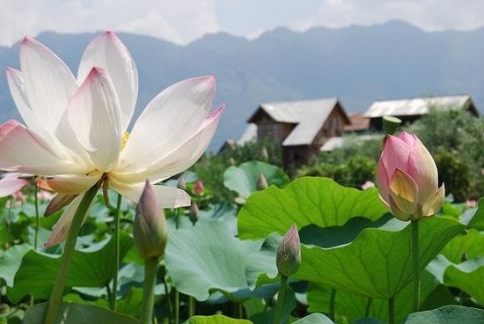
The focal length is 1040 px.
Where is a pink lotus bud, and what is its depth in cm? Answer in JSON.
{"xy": [408, 178], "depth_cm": 158.1}
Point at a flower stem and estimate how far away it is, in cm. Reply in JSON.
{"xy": [117, 254], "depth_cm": 192.7}
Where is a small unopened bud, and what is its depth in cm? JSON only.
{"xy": [150, 224], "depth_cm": 121.0}
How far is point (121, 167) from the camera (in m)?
1.405
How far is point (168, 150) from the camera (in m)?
1.403
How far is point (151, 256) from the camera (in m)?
1.219
